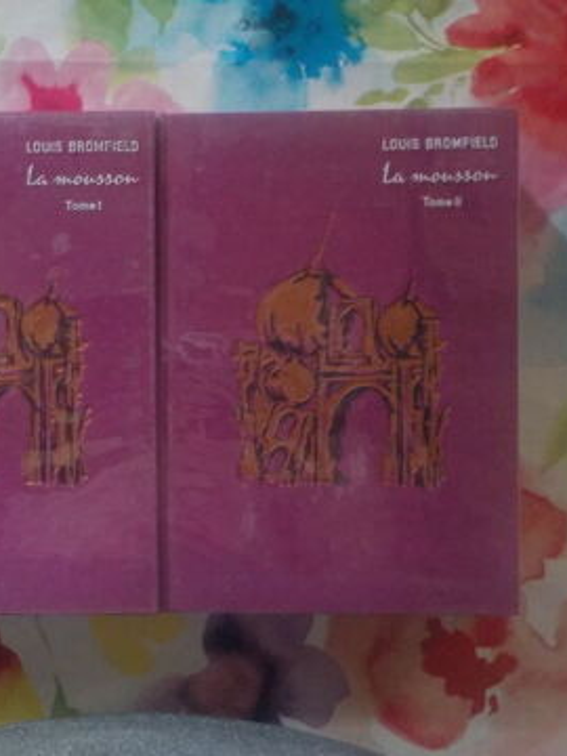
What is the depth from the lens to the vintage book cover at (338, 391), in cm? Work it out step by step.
Opposite edges: (338, 112), (338, 612)
Real span parallel to the image plane ~ 21.1 cm
Apparent span = 612 - 112 = 500 px
Focal length ~ 870 px
Distance from the camera = focal length * real span / apparent span = 870 * 21.1 / 500 = 36.7 cm
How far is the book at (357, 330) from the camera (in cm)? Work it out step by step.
Opposite edges: (336, 111), (336, 612)
Real span parallel to the image plane ~ 21.1 cm
Apparent span = 612 - 111 = 501 px
Distance from the camera = focal length * real span / apparent span = 870 * 21.1 / 501 = 36.6 cm
